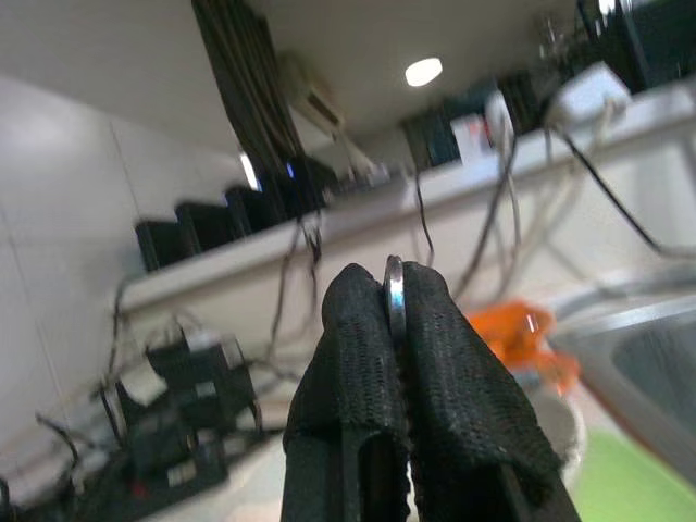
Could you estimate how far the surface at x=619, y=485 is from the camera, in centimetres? Roughly 22.1 cm.
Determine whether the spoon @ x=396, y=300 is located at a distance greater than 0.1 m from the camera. No.
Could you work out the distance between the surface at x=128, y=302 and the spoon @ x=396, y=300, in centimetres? Roughly 77.5 cm.
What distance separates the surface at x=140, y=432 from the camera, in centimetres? Roughly 41.2 cm.
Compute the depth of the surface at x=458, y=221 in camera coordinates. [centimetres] Roughly 61.8 cm.
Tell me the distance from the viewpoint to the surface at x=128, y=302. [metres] Roughly 0.749 m.
